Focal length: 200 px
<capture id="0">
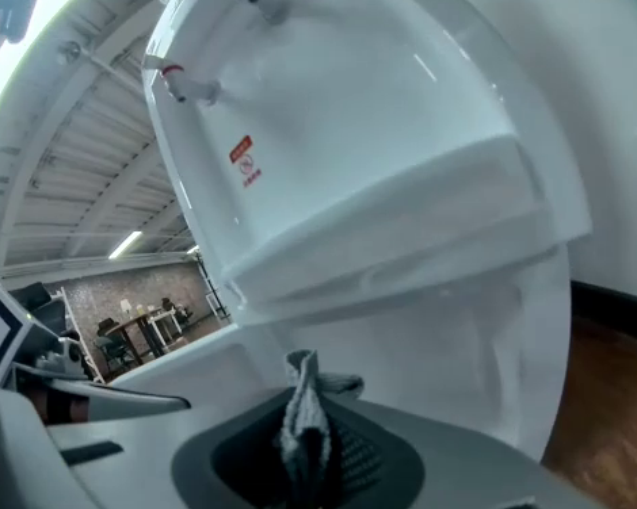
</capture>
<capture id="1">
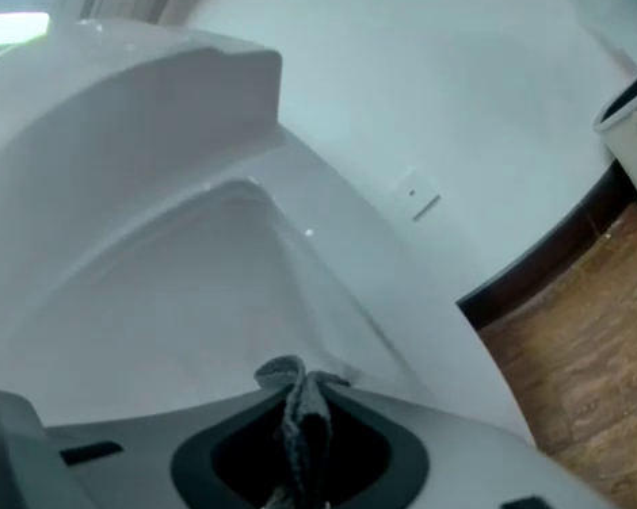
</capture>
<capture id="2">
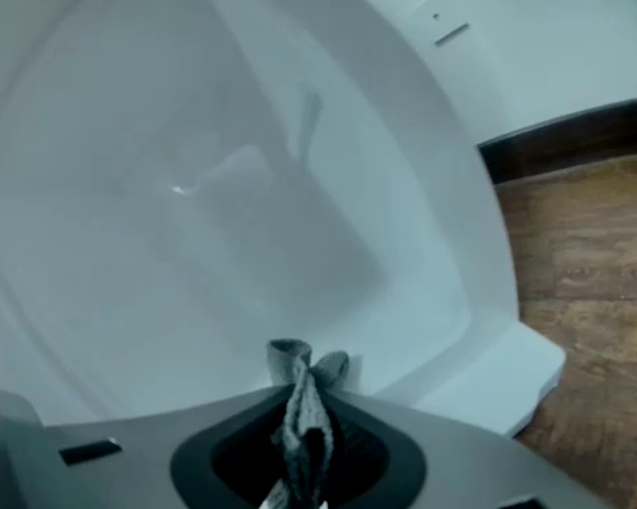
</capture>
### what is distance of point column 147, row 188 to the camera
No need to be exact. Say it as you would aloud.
twenty centimetres

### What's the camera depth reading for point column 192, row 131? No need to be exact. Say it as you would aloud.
twenty centimetres

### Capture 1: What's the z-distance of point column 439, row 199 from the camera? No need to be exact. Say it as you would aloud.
forty-five centimetres

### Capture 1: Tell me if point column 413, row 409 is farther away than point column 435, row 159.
no

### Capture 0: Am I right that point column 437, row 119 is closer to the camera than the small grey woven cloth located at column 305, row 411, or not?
no

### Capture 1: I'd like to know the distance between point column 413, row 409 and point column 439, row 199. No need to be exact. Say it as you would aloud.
fifty centimetres

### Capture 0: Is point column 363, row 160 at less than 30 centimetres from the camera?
yes

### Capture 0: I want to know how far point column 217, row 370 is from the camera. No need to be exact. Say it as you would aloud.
twenty-two centimetres

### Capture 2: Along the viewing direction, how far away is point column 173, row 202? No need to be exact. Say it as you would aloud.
twenty-one centimetres

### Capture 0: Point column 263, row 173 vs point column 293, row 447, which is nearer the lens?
point column 293, row 447

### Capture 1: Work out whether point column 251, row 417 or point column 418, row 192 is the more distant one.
point column 418, row 192

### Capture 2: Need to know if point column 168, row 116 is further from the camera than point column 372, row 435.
yes

